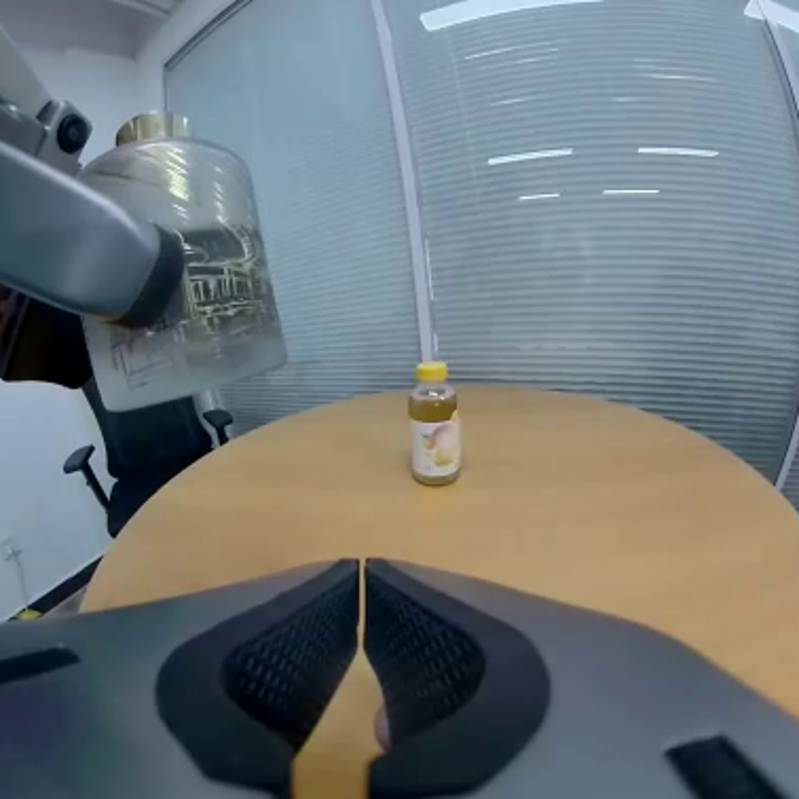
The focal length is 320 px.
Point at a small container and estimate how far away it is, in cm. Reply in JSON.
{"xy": [432, 406], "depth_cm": 40.6}
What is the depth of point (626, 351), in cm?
65.8
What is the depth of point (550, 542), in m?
0.302
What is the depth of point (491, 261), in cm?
75.6
